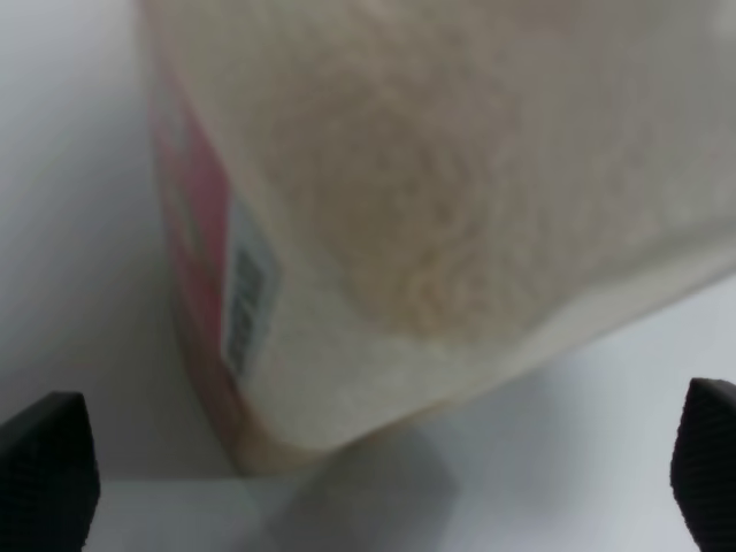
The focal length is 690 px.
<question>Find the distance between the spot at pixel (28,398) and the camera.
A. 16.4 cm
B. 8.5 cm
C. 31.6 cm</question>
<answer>A.</answer>
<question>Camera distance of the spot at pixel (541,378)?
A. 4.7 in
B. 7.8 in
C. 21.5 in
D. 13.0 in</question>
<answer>B.</answer>
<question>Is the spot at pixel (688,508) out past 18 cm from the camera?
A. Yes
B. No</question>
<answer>B.</answer>
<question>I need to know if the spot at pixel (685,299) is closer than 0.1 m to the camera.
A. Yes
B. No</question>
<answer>B.</answer>
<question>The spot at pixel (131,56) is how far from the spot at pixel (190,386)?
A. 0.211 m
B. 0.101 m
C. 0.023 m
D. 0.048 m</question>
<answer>B.</answer>
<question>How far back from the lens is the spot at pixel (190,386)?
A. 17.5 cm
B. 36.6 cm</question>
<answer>A.</answer>
